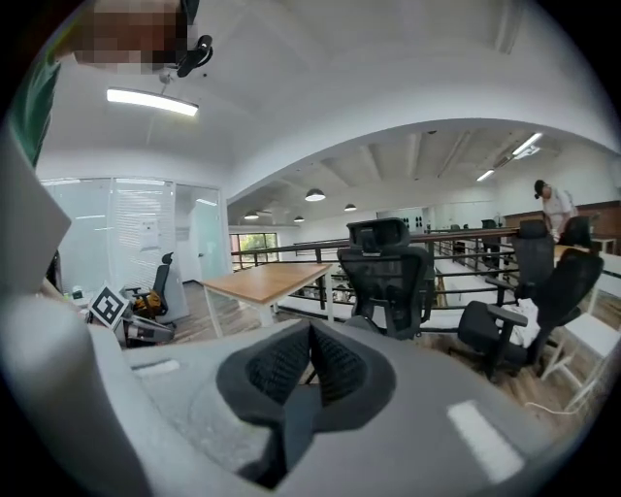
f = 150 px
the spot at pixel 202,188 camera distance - 2.43 m.
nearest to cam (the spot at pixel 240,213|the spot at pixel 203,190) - The spot at pixel 203,190.
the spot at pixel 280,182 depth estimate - 5.34 m.
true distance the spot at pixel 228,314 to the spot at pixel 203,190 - 2.49 m.
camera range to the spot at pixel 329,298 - 1.62 m.
